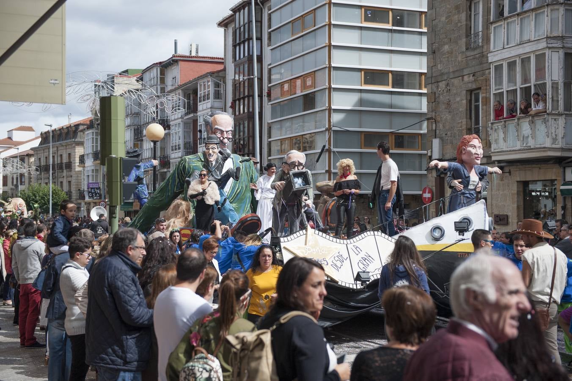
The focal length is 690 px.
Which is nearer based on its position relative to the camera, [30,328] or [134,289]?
[134,289]

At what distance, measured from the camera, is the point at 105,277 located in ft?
15.5

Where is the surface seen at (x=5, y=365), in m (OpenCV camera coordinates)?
(-3.51, 2.18, 8.61)

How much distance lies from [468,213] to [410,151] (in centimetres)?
2795

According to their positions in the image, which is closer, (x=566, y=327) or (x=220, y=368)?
(x=220, y=368)

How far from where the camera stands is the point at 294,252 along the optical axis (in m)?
8.84

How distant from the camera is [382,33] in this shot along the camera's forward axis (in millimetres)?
37094

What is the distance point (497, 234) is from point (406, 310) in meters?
10.4

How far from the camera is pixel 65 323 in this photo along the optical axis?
19.7ft

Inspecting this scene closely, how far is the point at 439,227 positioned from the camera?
955cm

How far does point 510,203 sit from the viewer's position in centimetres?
2358

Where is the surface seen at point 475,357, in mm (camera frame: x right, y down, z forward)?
(618, 545, 2242)

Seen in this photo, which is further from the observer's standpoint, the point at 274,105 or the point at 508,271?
the point at 274,105

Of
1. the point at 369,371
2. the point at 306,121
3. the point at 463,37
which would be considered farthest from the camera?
the point at 306,121

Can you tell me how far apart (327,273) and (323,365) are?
565cm

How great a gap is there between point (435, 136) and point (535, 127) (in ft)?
18.2

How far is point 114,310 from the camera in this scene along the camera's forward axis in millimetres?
4684

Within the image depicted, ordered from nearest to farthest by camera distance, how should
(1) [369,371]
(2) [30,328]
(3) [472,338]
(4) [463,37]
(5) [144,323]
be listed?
1. (3) [472,338]
2. (1) [369,371]
3. (5) [144,323]
4. (2) [30,328]
5. (4) [463,37]

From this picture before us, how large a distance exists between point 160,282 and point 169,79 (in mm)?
61914

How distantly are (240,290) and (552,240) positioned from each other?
12104 millimetres

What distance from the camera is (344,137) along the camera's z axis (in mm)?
36531

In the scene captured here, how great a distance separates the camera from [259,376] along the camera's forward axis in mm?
3318

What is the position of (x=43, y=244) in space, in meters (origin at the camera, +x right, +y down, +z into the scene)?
(-3.75, 0.83, 10.64)
